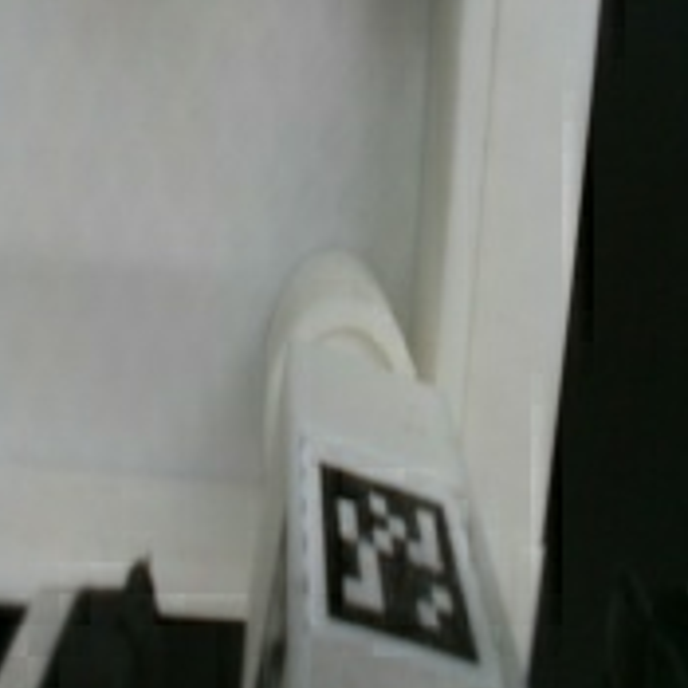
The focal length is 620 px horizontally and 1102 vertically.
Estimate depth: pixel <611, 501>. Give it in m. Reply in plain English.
Relative to the camera, pixel <611, 501> sits at a depth of 0.172 m.
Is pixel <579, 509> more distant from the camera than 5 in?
Yes
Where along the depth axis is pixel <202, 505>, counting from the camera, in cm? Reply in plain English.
From the viewpoint of this photo, pixel <202, 505> is 15.2 cm away.
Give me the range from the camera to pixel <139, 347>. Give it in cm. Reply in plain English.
The depth of pixel <139, 347> is 15.1 cm.
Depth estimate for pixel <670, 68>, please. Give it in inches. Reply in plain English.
The camera is separated from pixel <670, 68> by 6.1 in.
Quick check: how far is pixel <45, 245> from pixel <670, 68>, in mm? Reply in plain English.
The straight-line distance between pixel <45, 245> and pixel <670, 68> is 154 mm.
